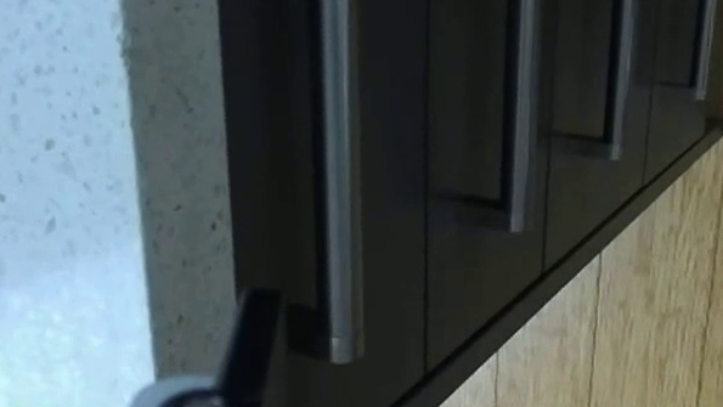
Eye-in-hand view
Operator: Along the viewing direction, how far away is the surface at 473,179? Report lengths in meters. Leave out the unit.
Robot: 0.447
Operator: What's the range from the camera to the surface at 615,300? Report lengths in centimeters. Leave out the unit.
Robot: 116.0
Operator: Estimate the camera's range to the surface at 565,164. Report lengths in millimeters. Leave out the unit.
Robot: 569
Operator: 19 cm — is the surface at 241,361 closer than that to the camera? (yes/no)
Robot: Yes.
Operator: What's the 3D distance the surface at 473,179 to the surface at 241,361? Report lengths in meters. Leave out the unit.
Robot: 0.328
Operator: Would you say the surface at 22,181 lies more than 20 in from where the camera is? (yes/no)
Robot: No.
